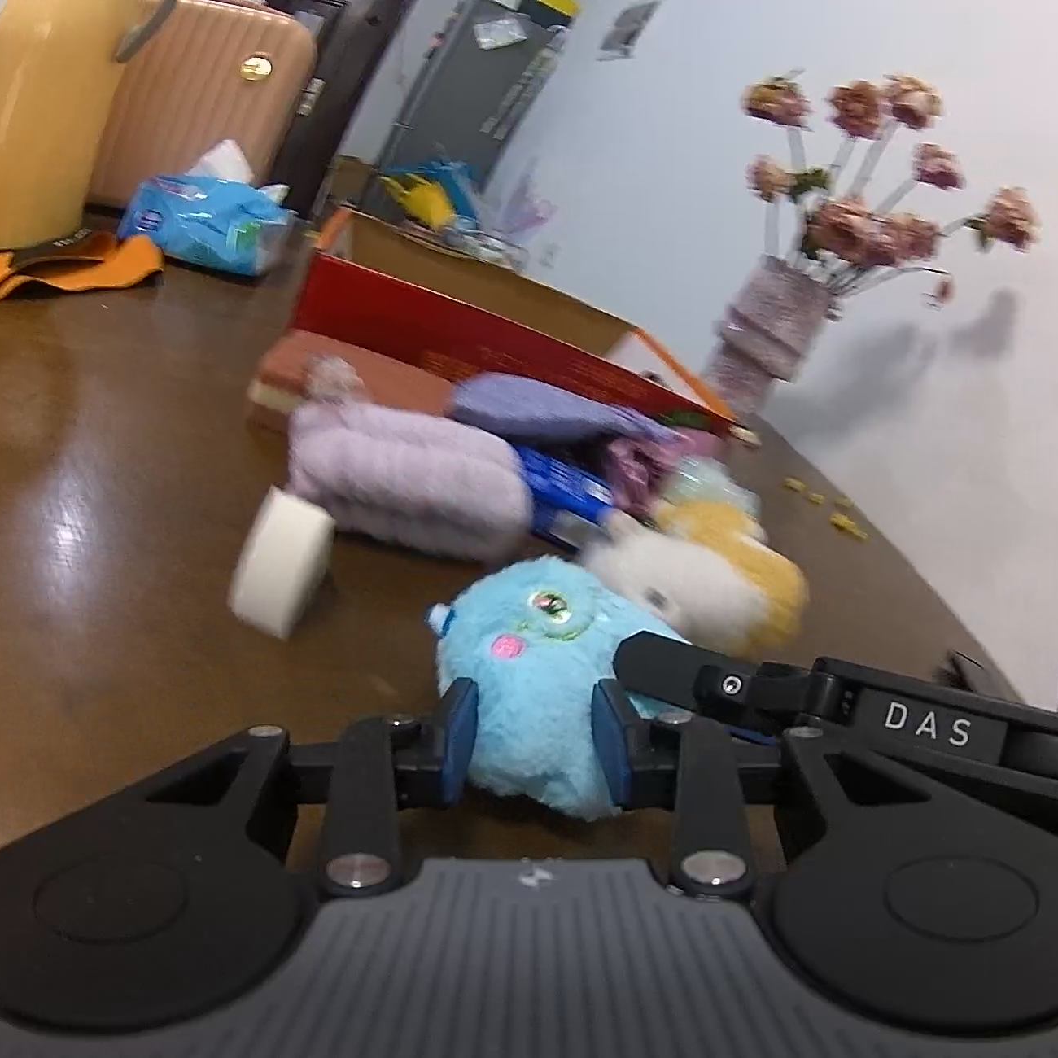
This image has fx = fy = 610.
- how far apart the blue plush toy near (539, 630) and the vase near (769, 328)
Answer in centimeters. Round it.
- around 74 centimeters
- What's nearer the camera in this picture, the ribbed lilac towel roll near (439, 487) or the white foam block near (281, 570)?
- the white foam block
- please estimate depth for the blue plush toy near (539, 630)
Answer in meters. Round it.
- around 0.16 meters
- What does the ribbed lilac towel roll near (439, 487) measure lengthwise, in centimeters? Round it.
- around 10 centimeters
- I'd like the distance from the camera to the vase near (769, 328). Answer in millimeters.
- around 753 millimeters
